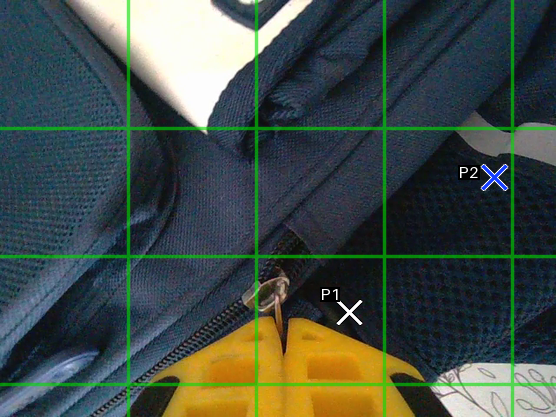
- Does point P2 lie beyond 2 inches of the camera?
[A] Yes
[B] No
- A
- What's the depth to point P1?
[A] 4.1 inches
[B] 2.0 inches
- A
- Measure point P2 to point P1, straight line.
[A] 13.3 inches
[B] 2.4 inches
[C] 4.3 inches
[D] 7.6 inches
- B
